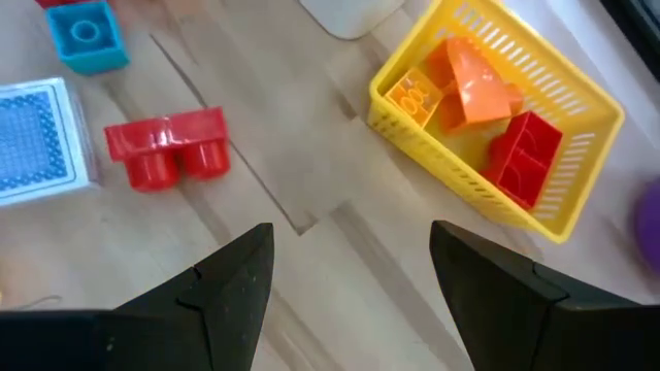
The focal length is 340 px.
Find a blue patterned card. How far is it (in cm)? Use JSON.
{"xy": [37, 144], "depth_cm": 18.4}
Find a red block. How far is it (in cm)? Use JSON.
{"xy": [525, 155], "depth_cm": 22.1}
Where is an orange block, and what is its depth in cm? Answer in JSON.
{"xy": [414, 100], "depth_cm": 22.8}
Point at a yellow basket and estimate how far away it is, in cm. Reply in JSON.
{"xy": [469, 191], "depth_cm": 22.8}
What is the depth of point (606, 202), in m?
0.286
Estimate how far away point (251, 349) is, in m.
0.083
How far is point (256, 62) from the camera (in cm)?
23.7
